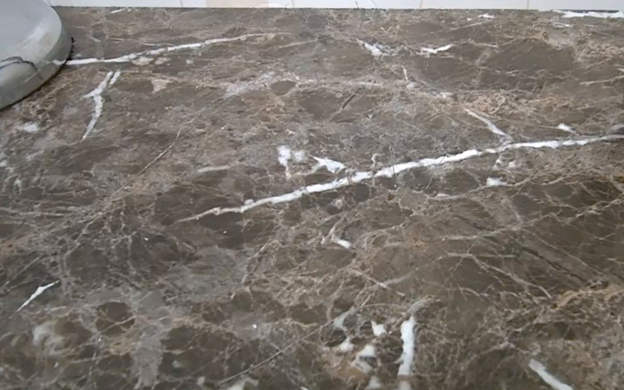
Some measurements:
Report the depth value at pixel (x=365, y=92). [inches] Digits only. 11.6
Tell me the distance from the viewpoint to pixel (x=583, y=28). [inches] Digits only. 12.8
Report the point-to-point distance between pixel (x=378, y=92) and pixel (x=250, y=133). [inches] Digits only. 3.6
